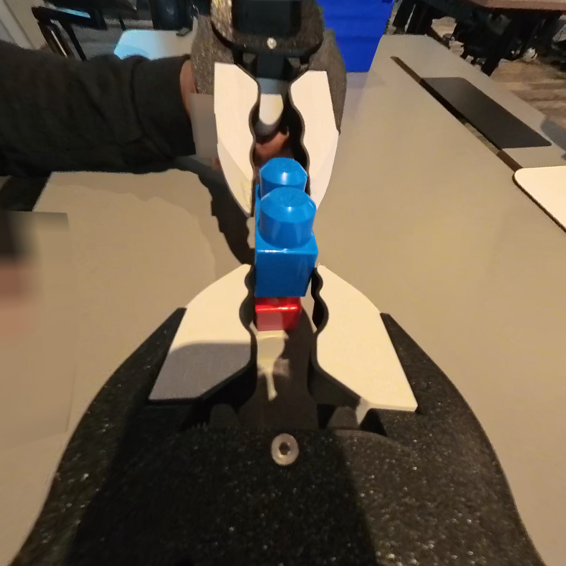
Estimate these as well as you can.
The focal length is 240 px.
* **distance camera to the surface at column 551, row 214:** 28 centimetres
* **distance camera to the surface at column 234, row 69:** 15 centimetres
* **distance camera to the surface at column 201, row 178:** 28 centimetres
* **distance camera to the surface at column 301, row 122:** 15 centimetres
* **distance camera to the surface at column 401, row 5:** 250 centimetres
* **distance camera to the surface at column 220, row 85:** 14 centimetres
